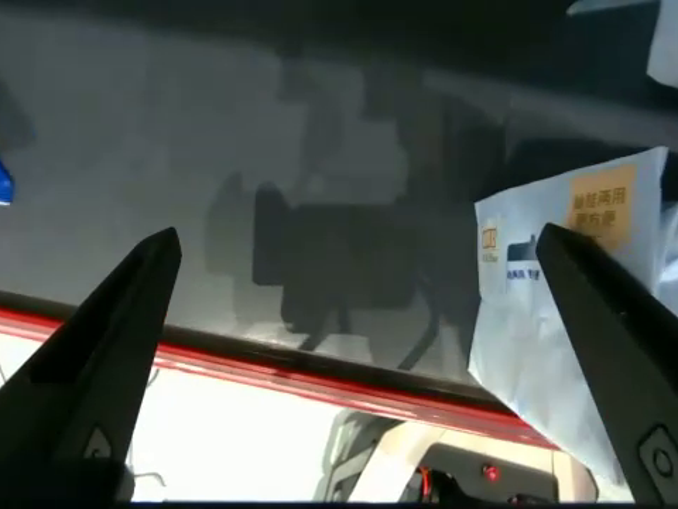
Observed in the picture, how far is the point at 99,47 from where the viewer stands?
0.205 metres

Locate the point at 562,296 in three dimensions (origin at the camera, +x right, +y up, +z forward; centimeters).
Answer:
(5.5, -1.0, 11.6)

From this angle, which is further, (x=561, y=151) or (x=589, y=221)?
(x=561, y=151)

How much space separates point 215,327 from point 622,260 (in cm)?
15.4

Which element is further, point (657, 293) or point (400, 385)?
point (400, 385)

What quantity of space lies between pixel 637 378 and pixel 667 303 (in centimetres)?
2.8

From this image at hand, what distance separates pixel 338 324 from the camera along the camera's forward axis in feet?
0.659

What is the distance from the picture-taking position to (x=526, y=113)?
0.673ft

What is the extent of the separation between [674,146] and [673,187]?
18 millimetres

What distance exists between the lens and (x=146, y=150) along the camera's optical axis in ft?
0.667

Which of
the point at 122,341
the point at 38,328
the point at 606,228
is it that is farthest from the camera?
the point at 38,328

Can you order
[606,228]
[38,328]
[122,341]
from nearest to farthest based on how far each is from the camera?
[122,341] → [606,228] → [38,328]

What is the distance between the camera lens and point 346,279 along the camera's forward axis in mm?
202

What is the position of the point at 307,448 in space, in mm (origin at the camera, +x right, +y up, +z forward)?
(-76, -459, 1077)

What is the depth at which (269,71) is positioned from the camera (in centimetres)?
20.5

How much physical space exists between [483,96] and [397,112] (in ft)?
0.126

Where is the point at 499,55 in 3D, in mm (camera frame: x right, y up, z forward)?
(70, 87, 206)

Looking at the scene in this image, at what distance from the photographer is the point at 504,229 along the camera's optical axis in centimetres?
16.6

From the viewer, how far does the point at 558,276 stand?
0.387ft

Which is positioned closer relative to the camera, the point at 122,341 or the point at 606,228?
the point at 122,341

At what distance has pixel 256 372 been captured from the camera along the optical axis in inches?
7.93

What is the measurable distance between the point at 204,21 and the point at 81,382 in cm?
18.0

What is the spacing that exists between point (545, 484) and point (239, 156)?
939 millimetres
